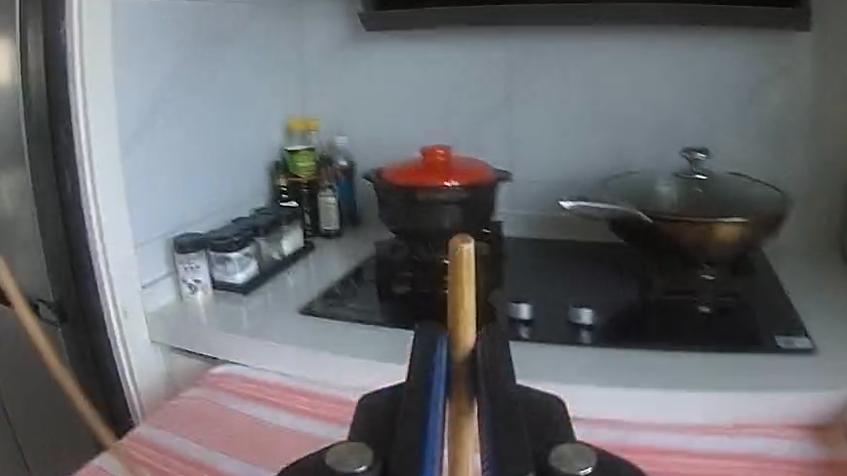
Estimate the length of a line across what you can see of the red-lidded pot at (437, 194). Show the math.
Physical size ~ 21.9 cm
Opposite edges: (379, 216), (504, 170)
Size in the image = sqrt((504 - 379)**2 + (216 - 170)**2) = 133 px
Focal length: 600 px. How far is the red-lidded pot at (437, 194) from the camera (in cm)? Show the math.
Distance = focal length * physical size / size in the image = 600 * 21.9 / 133 = 98.8 cm
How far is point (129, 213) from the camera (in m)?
0.83
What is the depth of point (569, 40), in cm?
115.5
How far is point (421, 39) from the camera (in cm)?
124.1
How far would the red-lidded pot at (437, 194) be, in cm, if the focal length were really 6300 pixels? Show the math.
Distance = focal length * physical size / size in the image = 6300 * 21.9 / 133 = 1037.4 cm
